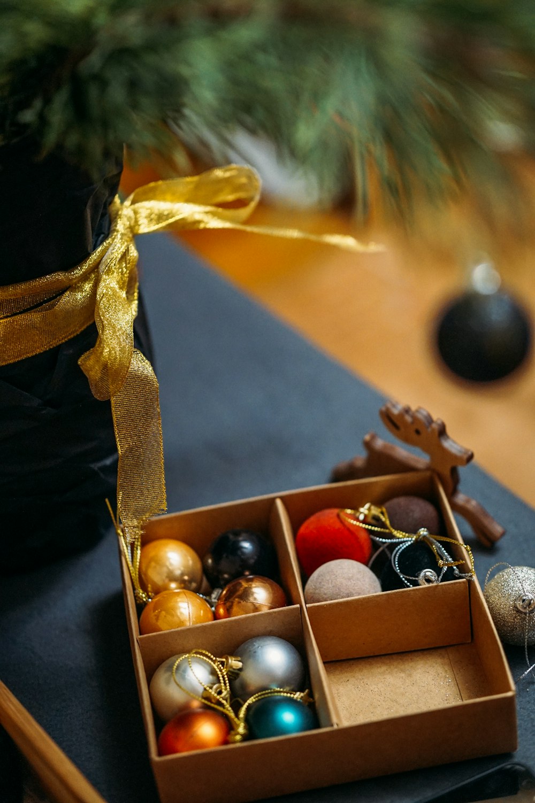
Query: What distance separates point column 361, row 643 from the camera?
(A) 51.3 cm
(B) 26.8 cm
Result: A
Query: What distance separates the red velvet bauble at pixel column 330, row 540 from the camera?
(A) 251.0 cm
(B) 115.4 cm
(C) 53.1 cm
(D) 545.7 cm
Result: C
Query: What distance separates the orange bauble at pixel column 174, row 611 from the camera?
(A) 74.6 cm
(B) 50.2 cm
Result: B
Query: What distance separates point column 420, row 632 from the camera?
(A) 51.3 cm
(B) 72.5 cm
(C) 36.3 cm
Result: A
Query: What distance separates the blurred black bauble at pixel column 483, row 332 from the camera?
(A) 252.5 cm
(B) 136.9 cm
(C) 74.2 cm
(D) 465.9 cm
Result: C
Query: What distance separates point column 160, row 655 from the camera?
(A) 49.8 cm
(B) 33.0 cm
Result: A
